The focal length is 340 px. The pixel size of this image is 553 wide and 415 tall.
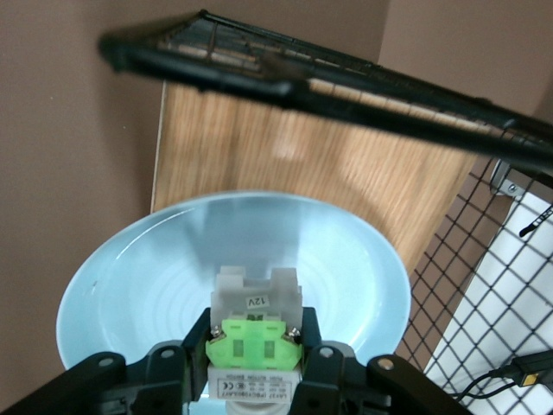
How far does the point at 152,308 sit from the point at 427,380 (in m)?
0.14

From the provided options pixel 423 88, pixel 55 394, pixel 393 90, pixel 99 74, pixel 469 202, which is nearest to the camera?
pixel 55 394

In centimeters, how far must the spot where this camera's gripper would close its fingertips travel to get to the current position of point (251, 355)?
3.8

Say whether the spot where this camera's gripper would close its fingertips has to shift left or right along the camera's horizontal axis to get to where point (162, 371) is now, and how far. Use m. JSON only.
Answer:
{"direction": "left", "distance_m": 0.026}

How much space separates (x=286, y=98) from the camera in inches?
2.25

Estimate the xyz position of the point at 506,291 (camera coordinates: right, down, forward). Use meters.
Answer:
(0.323, 0.115, 0.471)

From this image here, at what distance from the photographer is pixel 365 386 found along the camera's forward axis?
0.349ft

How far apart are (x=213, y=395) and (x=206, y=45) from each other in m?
0.13

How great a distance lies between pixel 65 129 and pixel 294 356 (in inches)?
10.75

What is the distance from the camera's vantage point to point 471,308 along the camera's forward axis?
1.582 ft

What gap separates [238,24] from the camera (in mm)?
262

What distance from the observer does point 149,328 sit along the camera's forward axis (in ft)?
0.60

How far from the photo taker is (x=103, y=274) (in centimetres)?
15.4

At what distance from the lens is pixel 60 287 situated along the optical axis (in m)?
0.36

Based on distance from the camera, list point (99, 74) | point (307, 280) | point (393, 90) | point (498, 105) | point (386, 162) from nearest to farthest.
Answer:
point (393, 90) < point (386, 162) < point (307, 280) < point (99, 74) < point (498, 105)

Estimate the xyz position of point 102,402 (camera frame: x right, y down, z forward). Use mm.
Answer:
(-54, 59, 102)

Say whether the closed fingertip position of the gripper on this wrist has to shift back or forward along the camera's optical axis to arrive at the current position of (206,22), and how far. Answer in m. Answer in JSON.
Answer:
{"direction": "forward", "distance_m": 0.091}

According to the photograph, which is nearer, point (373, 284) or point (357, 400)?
point (357, 400)

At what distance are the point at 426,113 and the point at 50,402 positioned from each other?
0.15 metres

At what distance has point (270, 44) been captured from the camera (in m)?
0.26

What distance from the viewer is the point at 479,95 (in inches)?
12.77

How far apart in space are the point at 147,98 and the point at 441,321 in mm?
481

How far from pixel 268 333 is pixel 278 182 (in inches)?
2.65

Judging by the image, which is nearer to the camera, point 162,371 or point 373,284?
point 162,371

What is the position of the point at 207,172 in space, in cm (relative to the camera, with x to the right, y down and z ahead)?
(-3.1, -1.7, 14.7)

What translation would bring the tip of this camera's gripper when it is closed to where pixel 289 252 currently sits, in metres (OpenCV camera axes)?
(0.016, -0.040, 0.010)

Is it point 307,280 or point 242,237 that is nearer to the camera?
point 242,237
